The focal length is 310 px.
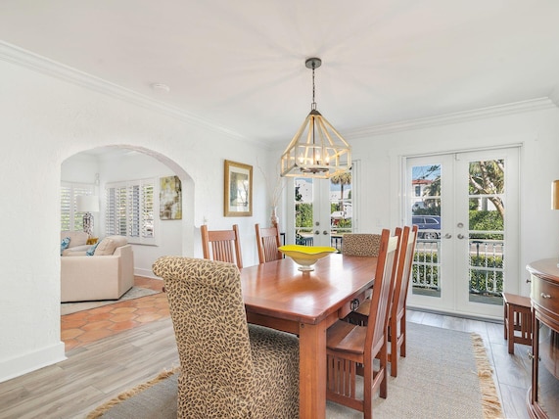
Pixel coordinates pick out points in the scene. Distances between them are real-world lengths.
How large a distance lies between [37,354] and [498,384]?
3.49m

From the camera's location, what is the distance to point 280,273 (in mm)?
2352

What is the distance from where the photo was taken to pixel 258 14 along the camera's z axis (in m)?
1.88

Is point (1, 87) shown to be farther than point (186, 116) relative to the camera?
No

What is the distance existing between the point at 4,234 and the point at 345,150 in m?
2.64

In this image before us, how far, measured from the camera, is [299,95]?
320 cm

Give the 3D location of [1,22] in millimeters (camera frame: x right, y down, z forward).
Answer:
(-1798, -1212, 1955)

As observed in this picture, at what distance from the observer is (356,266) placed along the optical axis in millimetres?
2641

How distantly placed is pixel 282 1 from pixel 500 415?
2.77m

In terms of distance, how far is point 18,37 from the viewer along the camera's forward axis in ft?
6.98

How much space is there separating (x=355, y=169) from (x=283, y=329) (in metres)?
3.40

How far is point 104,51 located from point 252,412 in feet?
8.55

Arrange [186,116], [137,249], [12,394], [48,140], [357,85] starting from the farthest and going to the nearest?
[137,249], [186,116], [357,85], [48,140], [12,394]

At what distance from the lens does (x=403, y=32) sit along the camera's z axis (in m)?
2.06

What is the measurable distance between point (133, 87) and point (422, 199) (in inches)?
145

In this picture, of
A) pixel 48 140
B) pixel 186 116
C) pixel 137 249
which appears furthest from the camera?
pixel 137 249

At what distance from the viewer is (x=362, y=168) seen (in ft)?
14.7

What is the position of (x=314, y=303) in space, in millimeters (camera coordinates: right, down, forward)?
(177, 477, 1554)

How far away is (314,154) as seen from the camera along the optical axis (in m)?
2.25

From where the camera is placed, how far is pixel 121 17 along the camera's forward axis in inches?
74.6

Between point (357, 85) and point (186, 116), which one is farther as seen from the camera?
point (186, 116)

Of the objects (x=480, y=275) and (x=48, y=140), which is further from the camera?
(x=480, y=275)

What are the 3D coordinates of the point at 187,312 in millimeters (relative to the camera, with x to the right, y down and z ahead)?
(-425, 477, 1411)
